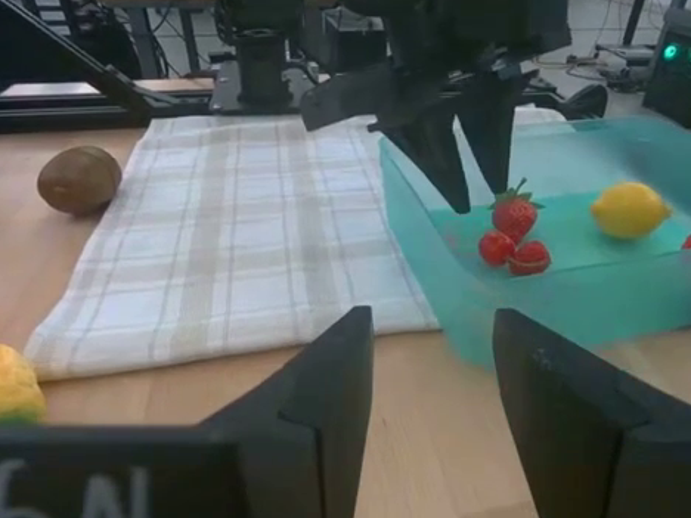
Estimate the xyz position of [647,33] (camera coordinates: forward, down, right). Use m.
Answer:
(3.681, -1.864, 2.489)

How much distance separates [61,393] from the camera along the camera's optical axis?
0.266 m

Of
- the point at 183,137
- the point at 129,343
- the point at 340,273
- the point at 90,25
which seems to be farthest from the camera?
the point at 90,25

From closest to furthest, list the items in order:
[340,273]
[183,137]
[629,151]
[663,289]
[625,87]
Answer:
[663,289]
[340,273]
[629,151]
[183,137]
[625,87]

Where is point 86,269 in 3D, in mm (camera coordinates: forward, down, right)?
(347, 7, -179)

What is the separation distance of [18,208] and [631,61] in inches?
165.72

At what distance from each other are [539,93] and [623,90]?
3.488 meters

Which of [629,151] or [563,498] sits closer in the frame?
[563,498]

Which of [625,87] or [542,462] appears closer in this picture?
[542,462]

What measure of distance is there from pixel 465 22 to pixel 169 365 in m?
0.252

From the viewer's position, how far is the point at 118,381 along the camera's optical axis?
272 millimetres

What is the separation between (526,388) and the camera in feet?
0.278

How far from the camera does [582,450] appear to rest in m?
0.065

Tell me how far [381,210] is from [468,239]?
8.0 centimetres

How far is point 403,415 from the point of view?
0.249 m

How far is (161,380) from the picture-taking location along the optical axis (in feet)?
0.896

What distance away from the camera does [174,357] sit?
278mm

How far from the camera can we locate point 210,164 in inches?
18.77

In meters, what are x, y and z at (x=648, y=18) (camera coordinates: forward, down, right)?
(3.637, -1.964, 2.474)

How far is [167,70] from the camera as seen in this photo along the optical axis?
1840 mm

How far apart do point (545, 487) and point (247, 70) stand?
56.6 cm

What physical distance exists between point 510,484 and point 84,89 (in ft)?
2.277

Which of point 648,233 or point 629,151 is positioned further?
point 629,151
